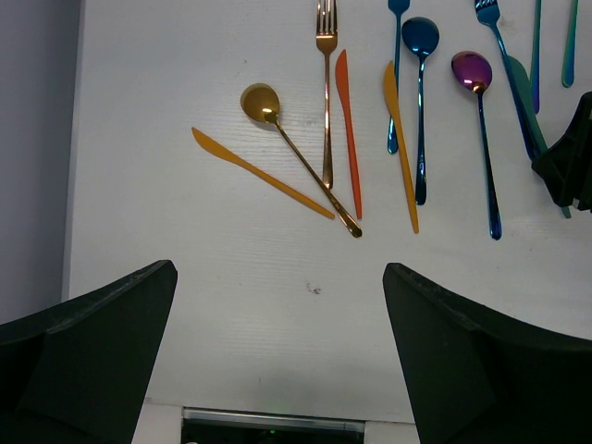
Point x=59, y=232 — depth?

about 42.6 cm

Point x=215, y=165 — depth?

about 40.3 cm

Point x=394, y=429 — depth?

about 38.4 cm

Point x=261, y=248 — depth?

about 39.8 cm

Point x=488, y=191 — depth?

about 38.4 cm

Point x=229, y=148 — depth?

about 40.3 cm

